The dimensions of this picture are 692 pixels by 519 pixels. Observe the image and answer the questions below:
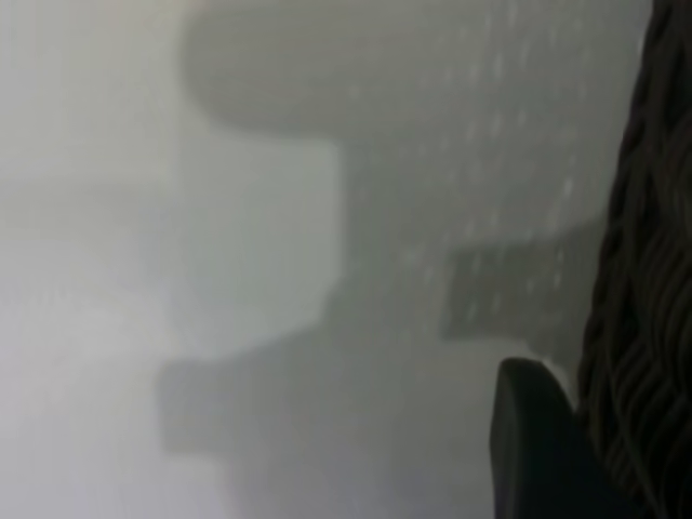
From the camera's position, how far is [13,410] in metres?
0.164

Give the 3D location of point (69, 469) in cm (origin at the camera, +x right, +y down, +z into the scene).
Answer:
(-7.2, 5.1, 16.9)

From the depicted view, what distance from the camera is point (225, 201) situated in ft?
0.519

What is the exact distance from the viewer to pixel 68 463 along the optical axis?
6.62 inches

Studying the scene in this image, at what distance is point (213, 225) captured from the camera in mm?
159

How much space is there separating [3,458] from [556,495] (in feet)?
0.459

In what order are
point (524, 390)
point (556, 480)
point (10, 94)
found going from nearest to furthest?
point (556, 480) < point (524, 390) < point (10, 94)

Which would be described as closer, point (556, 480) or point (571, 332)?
point (556, 480)

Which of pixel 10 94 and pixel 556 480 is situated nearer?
pixel 556 480

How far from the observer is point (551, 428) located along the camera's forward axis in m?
0.103

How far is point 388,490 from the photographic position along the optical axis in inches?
6.82

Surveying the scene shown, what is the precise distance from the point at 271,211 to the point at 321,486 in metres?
0.072

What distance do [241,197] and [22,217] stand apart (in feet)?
0.166

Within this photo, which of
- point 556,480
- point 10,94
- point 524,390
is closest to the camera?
point 556,480

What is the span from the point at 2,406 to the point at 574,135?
15.2 cm

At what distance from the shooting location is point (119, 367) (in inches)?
6.52

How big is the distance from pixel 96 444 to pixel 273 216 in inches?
2.88

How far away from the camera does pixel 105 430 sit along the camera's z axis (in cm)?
16.7

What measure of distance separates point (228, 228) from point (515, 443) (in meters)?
0.088

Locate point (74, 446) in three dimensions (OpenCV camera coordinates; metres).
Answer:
(-0.070, 0.045, 0.167)

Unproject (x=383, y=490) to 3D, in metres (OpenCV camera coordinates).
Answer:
(0.008, 0.058, 0.173)

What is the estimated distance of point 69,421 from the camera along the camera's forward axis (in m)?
0.166
